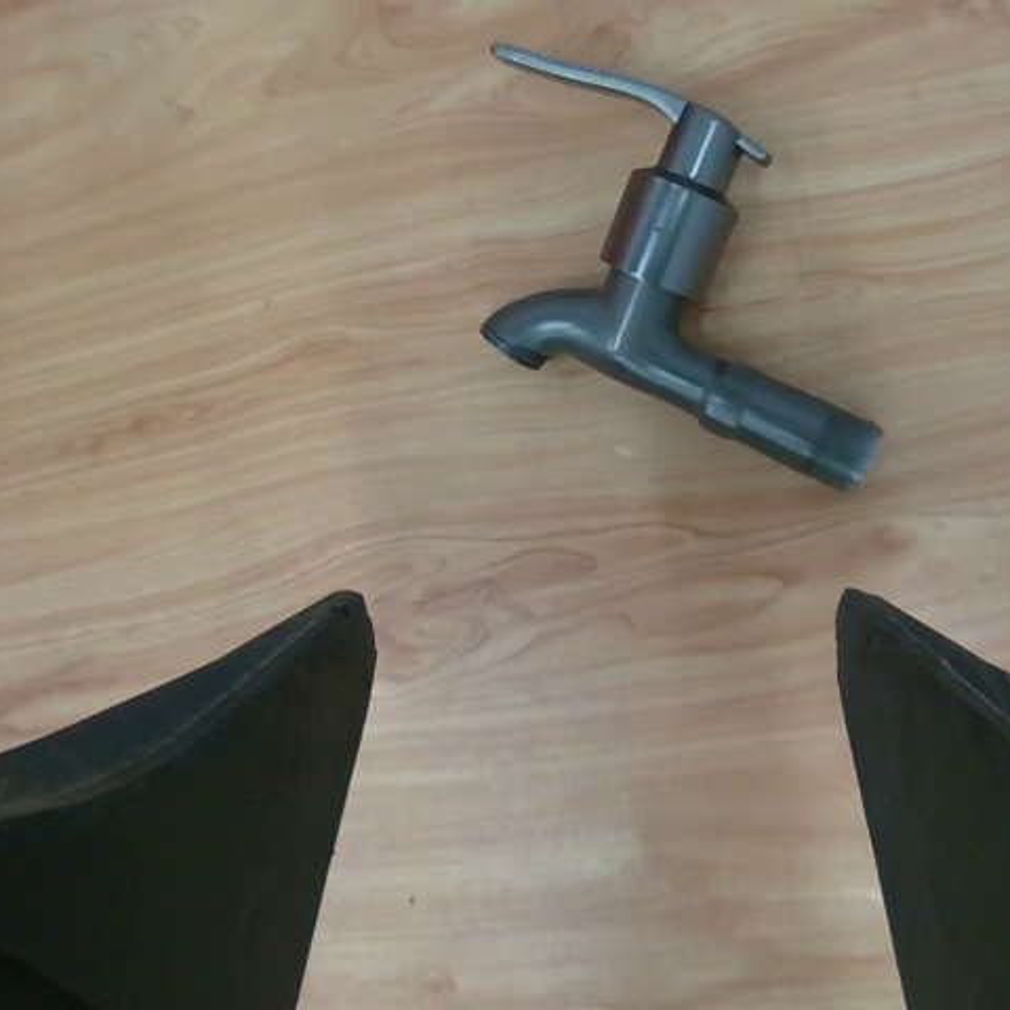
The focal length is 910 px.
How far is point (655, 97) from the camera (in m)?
0.233
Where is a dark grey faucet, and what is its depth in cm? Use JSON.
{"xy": [611, 325], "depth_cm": 22.9}
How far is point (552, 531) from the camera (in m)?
0.255
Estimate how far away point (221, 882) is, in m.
0.091
